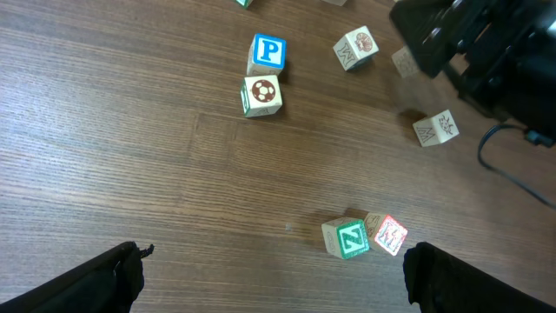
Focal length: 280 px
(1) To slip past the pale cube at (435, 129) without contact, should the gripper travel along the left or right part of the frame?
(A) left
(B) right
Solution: A
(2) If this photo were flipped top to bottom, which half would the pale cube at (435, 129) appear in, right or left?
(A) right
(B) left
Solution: A
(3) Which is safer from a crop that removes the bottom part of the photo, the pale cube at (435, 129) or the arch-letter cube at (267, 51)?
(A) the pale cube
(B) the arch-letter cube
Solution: B
